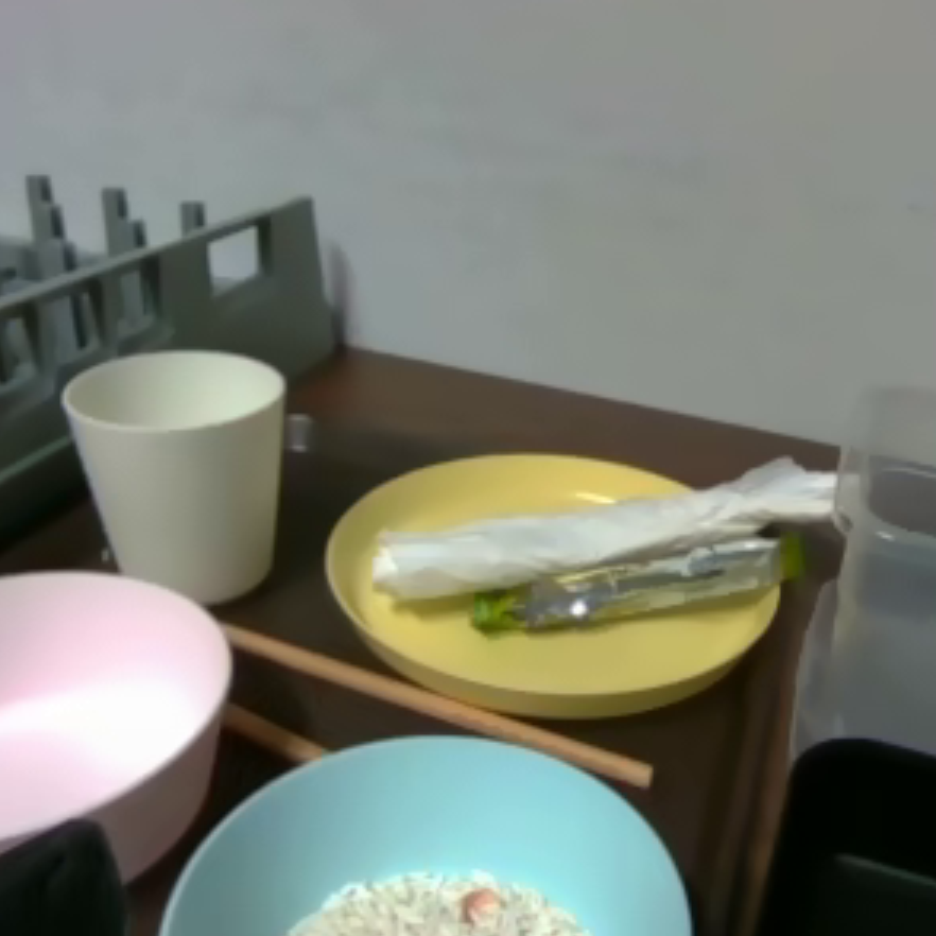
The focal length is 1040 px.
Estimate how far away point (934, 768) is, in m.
0.314
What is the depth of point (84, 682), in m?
0.335
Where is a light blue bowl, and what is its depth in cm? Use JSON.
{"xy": [447, 803], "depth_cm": 29.0}
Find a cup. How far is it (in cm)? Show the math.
Pixel: (170, 539)
Edge pixels: (86, 470), (279, 481)
Span in pixels = √((279 − 86)² + (481 − 470)²) = 193 px
Physical span ≈ 6.8 cm
Depth = focal length × physical span ÷ span in pixels = 1040 × 6.8 ÷ 193 = 36.6 cm
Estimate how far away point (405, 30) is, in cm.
57.7
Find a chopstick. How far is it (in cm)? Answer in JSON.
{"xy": [284, 654], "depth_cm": 38.6}
